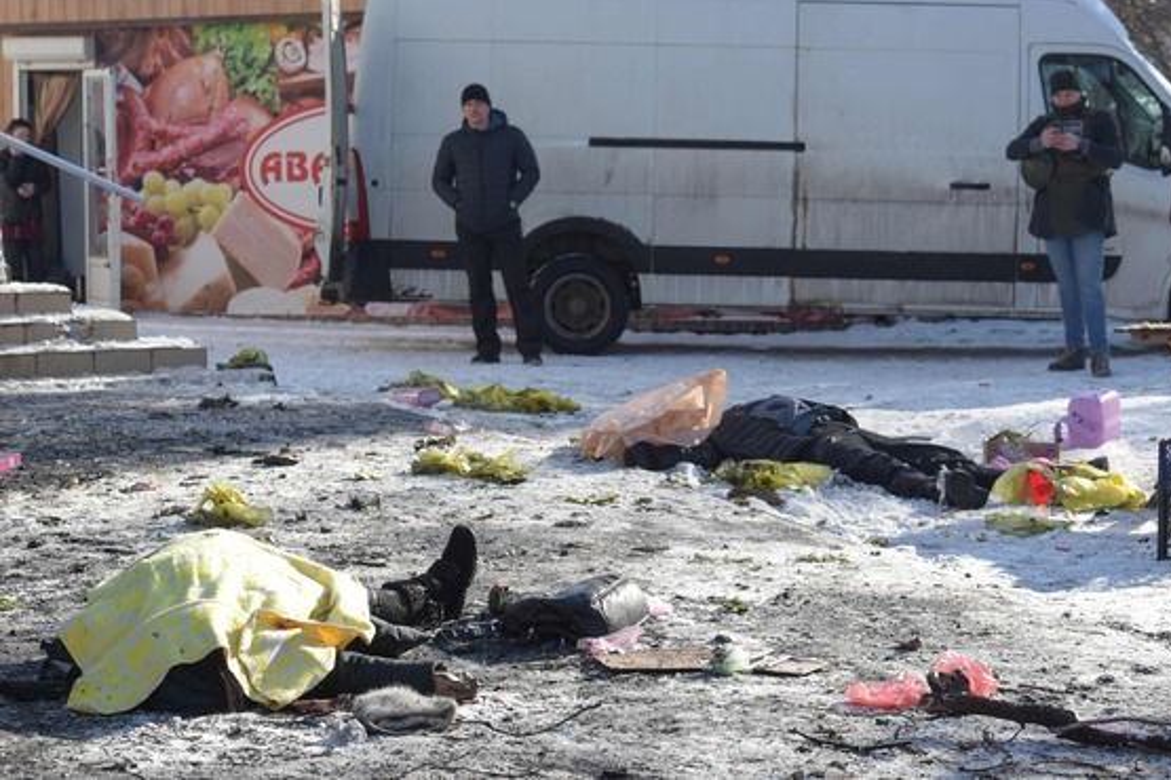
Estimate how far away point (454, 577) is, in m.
8.078
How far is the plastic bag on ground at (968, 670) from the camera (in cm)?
704.7
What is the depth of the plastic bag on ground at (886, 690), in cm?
696.1
